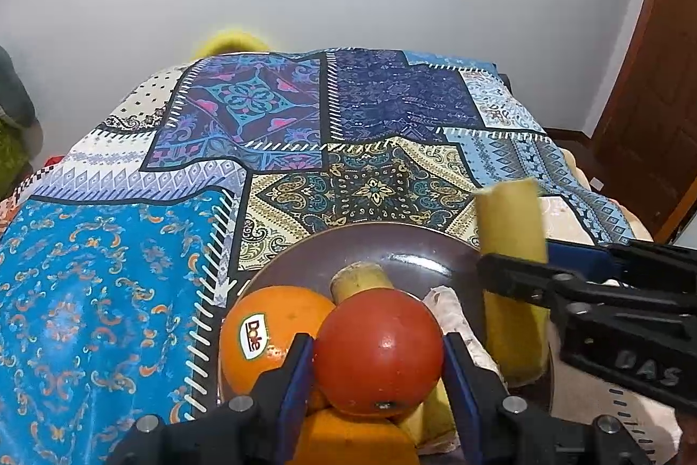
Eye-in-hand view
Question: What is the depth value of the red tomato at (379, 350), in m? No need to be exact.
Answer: 0.10 meters

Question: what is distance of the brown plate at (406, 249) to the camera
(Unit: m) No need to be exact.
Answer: 0.22 meters

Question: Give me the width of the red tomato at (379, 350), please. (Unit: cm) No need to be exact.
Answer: 4 centimeters

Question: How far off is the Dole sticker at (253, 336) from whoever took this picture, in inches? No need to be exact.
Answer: 5 inches

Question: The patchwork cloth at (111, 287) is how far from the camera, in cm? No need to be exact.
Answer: 17 centimeters

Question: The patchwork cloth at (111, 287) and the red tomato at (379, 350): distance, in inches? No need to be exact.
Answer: 8 inches

